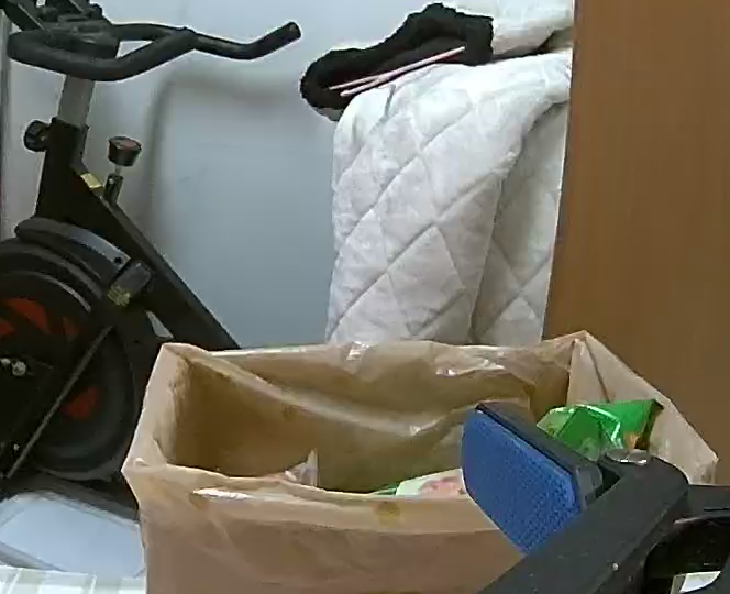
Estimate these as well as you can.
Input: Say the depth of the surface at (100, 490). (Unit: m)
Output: 1.416 meters
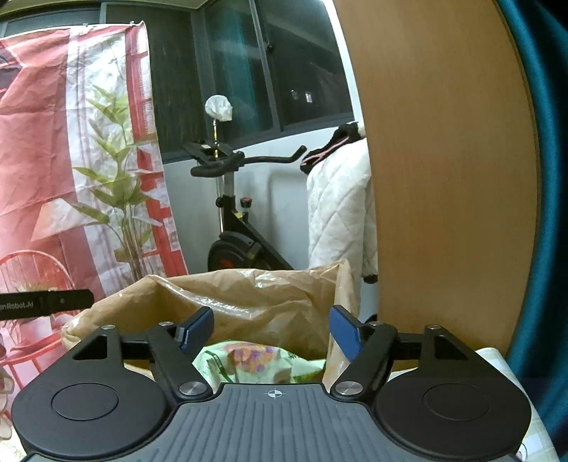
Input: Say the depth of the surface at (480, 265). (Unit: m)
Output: 0.367 meters
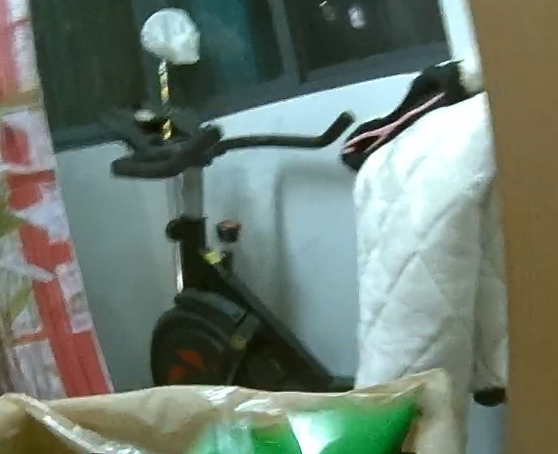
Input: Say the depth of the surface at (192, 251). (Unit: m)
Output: 1.248 meters
